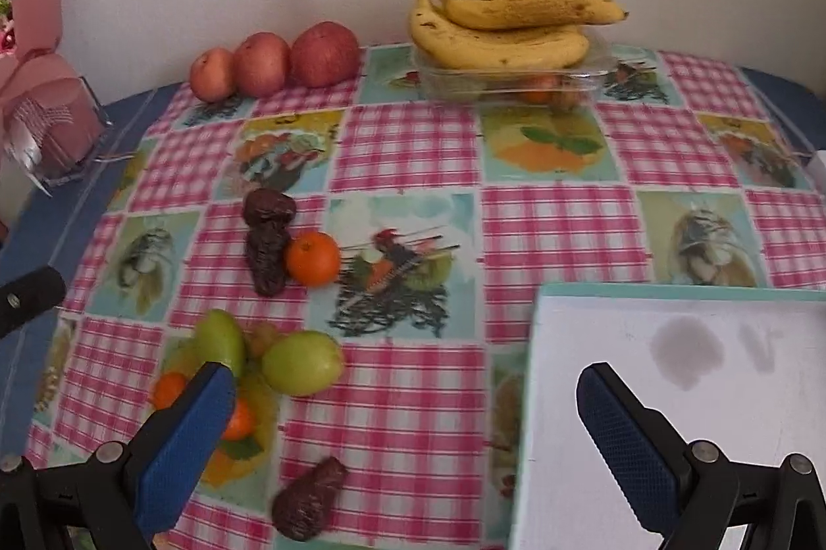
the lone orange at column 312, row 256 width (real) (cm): 3.8
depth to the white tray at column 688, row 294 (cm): 21.4
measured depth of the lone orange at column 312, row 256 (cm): 26.6
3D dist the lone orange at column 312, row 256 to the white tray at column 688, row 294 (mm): 253
